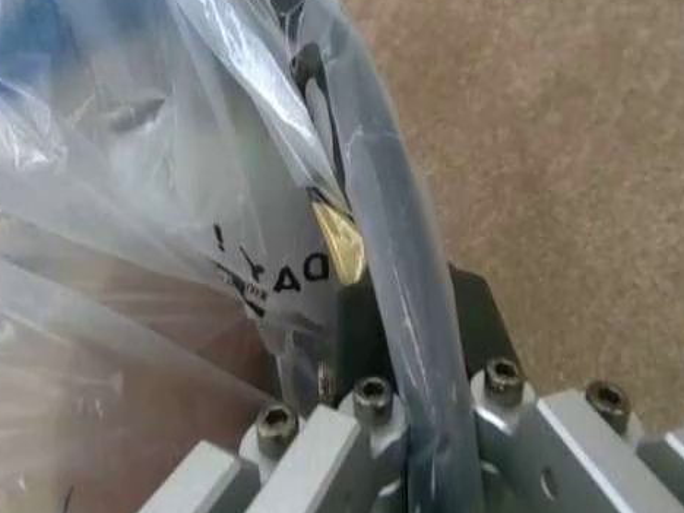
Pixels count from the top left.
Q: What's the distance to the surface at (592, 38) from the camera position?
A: 30.8 centimetres.
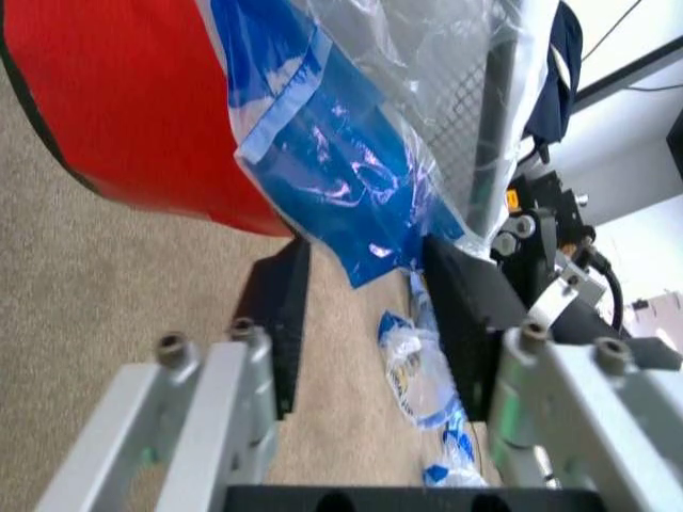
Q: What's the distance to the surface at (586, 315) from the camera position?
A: 20.3 centimetres.
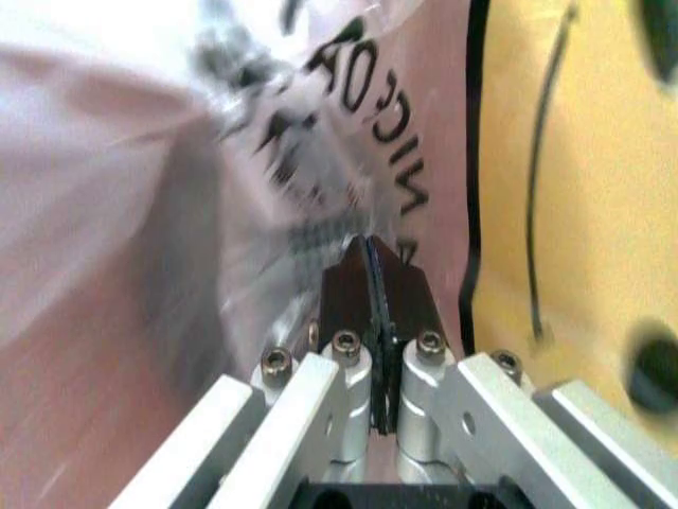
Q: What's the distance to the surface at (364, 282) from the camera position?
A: 11.6 centimetres.
